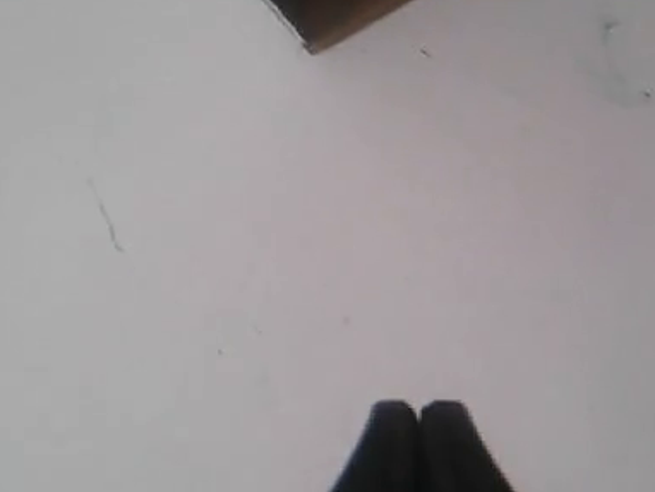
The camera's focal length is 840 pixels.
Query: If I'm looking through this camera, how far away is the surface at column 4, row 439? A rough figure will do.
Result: 34 cm
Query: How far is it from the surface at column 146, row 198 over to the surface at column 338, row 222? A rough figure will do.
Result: 9 cm
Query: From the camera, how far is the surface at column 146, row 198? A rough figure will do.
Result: 36 cm
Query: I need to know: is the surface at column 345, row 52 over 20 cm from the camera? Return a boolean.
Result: True
